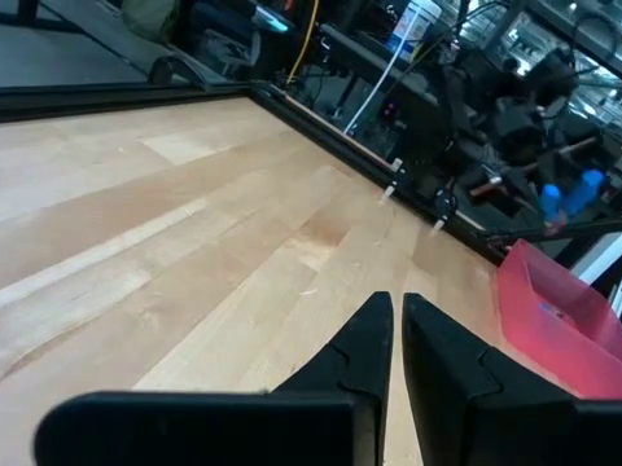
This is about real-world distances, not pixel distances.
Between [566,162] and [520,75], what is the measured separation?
0.158m

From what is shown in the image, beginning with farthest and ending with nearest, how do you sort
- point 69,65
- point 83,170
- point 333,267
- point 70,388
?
point 69,65, point 333,267, point 83,170, point 70,388

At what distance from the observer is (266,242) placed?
43.3 centimetres

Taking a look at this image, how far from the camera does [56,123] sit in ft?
1.371

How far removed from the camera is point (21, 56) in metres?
2.450

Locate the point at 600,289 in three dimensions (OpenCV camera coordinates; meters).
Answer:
(0.523, 0.102, 0.702)

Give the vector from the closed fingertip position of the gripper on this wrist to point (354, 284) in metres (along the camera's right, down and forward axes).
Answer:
(0.026, 0.035, 0.344)

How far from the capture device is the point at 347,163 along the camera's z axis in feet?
2.536

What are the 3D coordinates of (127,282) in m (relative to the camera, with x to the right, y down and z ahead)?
(-0.126, 0.035, 0.306)

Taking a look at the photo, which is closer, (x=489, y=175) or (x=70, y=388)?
(x=70, y=388)

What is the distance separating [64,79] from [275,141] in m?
2.341

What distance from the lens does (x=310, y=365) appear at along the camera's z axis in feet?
0.219

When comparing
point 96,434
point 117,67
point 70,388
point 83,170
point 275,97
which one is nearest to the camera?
point 96,434

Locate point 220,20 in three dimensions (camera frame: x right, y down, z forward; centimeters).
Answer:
(-63.8, -153.5, 310.3)

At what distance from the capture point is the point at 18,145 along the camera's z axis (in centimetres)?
36.6

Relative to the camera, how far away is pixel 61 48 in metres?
2.772

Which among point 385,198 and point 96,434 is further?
point 385,198

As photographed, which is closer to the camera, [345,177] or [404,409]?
[404,409]

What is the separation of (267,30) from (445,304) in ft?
6.961

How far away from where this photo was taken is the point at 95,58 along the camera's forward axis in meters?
2.912

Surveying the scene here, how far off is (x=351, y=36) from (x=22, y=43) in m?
2.277

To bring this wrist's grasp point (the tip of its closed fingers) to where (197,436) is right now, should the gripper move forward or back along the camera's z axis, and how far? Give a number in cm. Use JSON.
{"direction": "back", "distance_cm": 7.1}

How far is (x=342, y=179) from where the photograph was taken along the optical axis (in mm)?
695

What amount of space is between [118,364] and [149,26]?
3.955 metres

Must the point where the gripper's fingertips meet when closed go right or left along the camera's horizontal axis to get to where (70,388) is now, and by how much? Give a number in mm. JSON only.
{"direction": "left", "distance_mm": 146}

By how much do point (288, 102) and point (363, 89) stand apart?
0.471m

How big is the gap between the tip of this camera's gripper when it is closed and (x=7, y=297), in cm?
24.4
